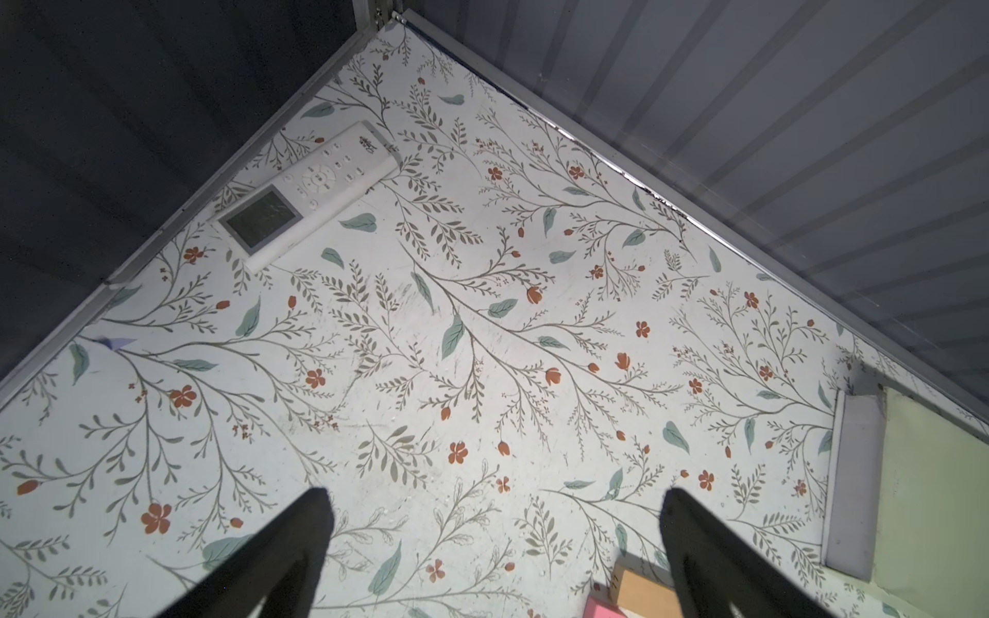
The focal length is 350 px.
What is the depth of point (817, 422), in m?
0.36
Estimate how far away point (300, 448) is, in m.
0.26
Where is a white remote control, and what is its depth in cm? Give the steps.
Location: (286, 209)
Edge pixels: (230, 248), (381, 141)
Span in the image = sqrt((381 - 230)^2 + (248 - 141)^2) = 185 px
True span ≈ 15.3 cm
Depth = focal length * true span / span in the image = 350 * 15.3 / 185 = 28.9 cm
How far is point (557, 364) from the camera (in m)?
0.32
